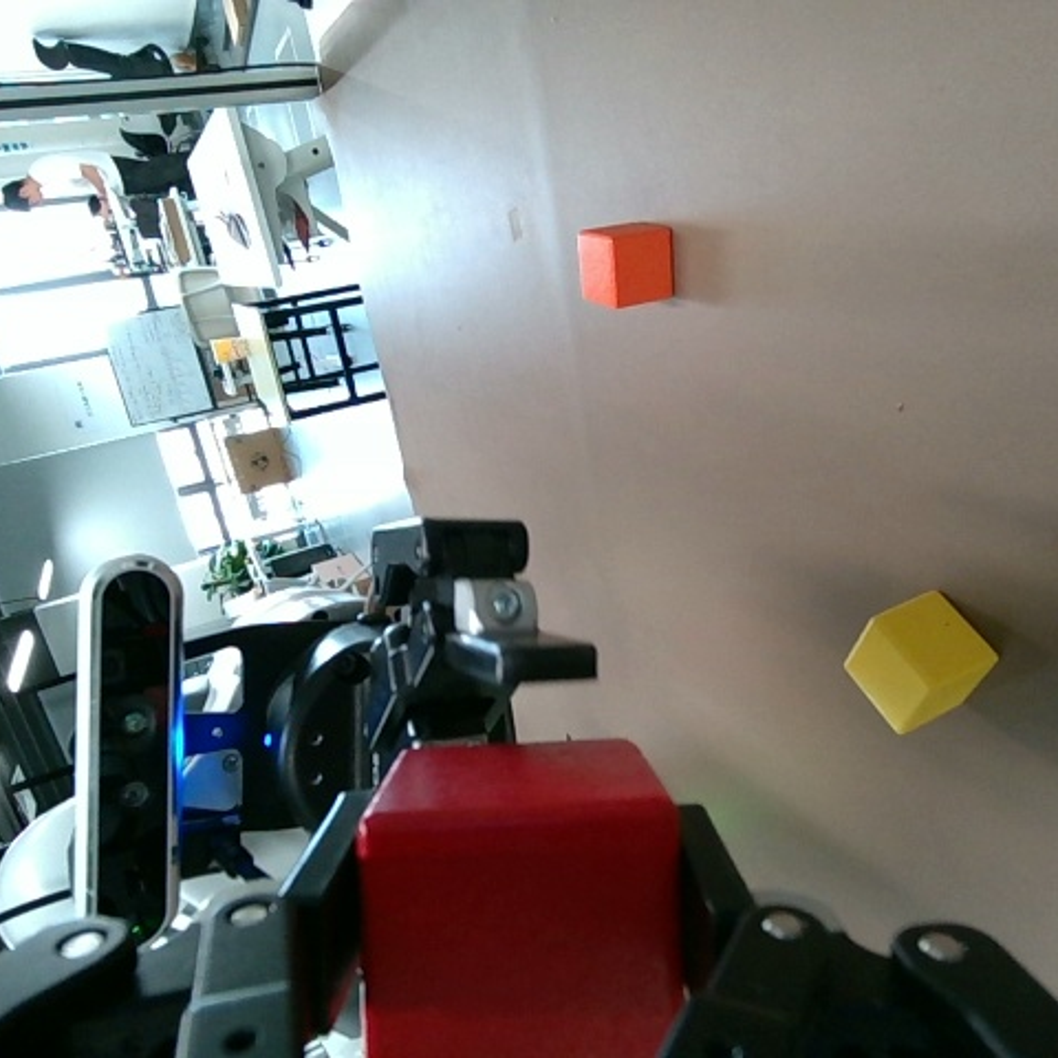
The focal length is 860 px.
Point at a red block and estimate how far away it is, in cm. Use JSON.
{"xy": [519, 865], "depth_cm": 13.7}
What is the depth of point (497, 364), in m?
0.975
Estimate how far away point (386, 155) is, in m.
1.117
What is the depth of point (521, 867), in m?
0.138
